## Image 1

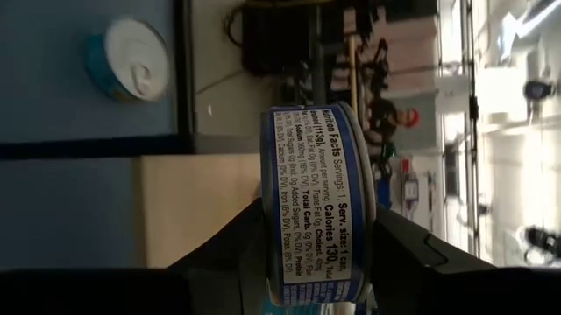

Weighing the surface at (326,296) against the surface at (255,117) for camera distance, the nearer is the surface at (326,296).
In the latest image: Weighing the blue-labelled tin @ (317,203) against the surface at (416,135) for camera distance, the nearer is the blue-labelled tin @ (317,203).
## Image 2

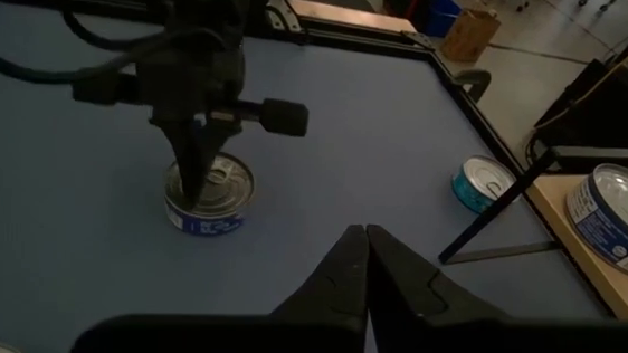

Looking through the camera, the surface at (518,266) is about 0.43 m away.
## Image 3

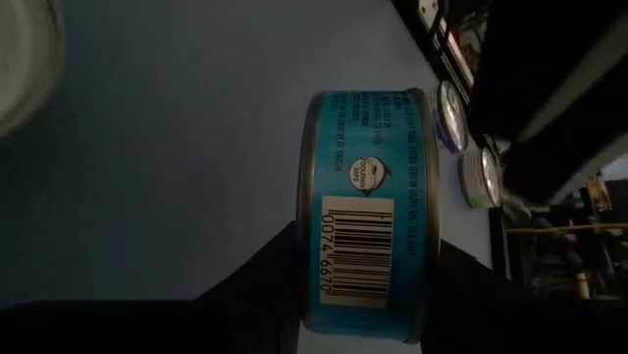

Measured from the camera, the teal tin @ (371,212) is 0.08 m away.
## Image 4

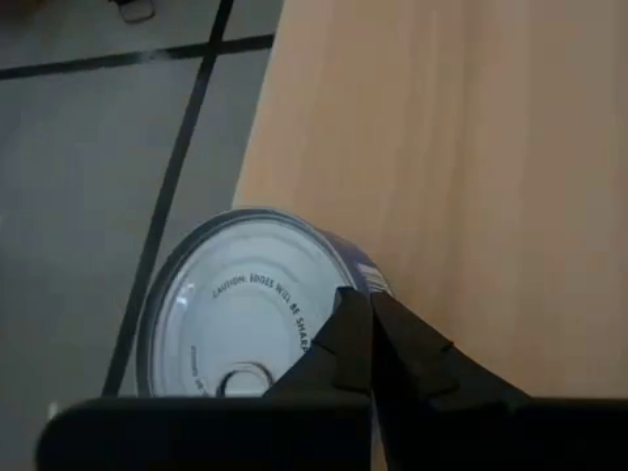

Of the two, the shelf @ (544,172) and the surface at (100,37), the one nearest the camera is the shelf @ (544,172).
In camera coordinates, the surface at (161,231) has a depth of 1.55 m.
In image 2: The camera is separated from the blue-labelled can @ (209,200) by 0.34 m.
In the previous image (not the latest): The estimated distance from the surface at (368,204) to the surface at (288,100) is 0.14 m.
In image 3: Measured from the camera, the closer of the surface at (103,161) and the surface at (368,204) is the surface at (368,204).
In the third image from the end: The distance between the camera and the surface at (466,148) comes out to 0.56 m.
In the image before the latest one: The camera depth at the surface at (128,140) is 0.13 m.
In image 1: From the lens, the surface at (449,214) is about 3.28 m away.
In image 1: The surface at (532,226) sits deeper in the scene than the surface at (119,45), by 2.51 m.
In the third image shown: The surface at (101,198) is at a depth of 0.12 m.
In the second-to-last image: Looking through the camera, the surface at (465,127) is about 0.40 m away.
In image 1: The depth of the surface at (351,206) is 0.09 m.
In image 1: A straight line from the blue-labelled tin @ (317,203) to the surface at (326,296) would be 0.03 m long.
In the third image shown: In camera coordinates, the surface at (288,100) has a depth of 0.20 m.
